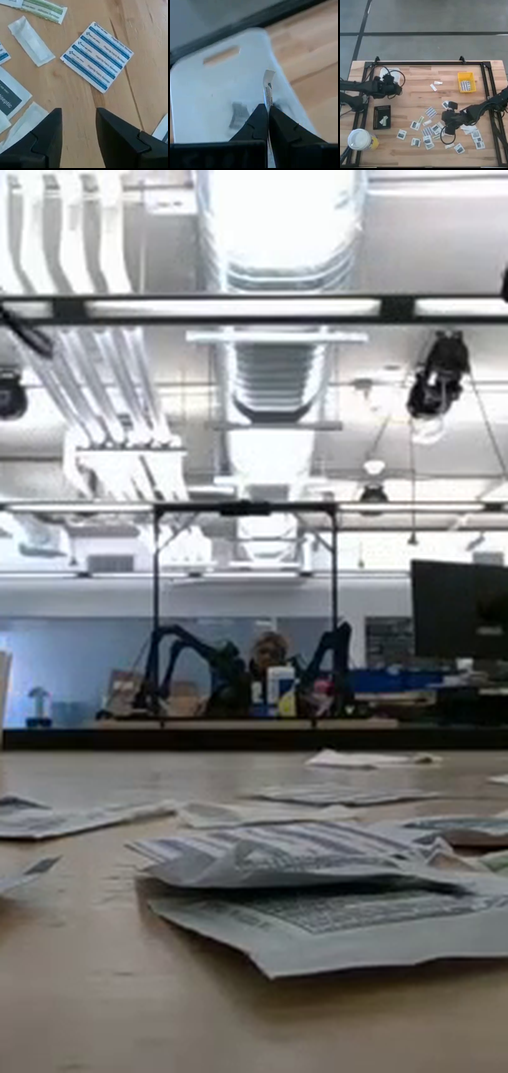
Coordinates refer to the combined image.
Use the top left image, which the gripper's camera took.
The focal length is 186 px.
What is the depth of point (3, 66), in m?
0.187
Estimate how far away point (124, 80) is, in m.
0.201
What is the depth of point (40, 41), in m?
0.201
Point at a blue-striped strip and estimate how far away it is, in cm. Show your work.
Position in the image: (96, 57)
Edge pixels: (76, 40), (119, 73)
Apparent size = sqrt((119 - 76)^2 + (73 - 40)^2) = 54 px
Actual size ≈ 6.0 cm
Depth = focal length * actual size / apparent size = 186 * 6.0 / 54 = 20.7 cm
